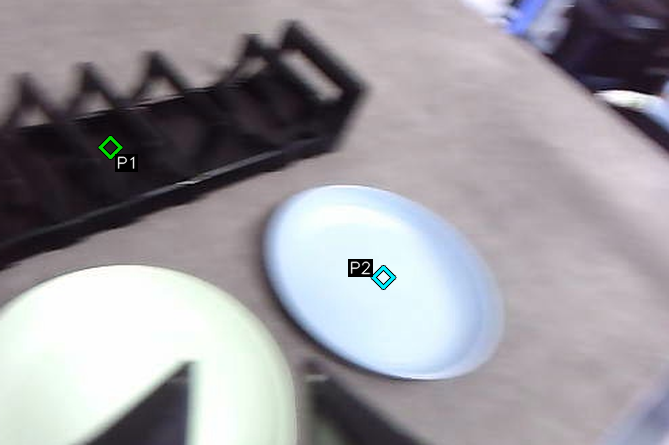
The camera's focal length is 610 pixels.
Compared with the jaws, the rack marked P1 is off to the left.
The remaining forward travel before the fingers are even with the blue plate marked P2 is 38 centimeters.
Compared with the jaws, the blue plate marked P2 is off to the right.
